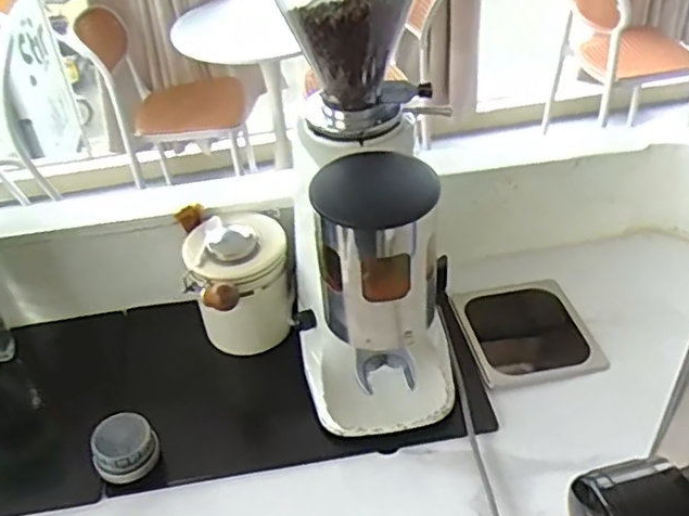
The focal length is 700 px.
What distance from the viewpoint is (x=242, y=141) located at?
2396 mm

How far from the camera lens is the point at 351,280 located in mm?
668

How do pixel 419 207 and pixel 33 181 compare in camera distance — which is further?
pixel 33 181

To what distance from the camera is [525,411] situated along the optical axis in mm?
822

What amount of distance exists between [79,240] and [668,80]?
2140 mm

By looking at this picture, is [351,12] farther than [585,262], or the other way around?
[585,262]

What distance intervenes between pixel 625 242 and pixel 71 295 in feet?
2.549

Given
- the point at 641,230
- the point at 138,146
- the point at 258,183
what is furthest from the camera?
the point at 138,146

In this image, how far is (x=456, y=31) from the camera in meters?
2.519

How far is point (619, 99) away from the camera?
2405 millimetres

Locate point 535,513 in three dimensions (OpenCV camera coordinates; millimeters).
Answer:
(196, 262, 720)

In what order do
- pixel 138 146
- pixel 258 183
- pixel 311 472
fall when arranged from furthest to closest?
1. pixel 138 146
2. pixel 258 183
3. pixel 311 472

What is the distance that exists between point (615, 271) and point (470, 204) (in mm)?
246

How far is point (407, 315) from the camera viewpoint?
69.9 cm

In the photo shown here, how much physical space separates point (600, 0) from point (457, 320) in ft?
5.891

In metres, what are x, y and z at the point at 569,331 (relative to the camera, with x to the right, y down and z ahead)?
(0.298, 0.097, 0.931)

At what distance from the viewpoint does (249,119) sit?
2296mm

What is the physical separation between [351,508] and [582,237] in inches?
20.51

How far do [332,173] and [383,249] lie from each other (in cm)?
9.9

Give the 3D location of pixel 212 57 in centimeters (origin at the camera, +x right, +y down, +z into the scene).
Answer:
(-34.8, -52.7, 184.8)

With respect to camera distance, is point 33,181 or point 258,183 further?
point 33,181

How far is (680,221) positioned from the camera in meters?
1.017

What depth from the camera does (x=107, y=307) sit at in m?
0.951
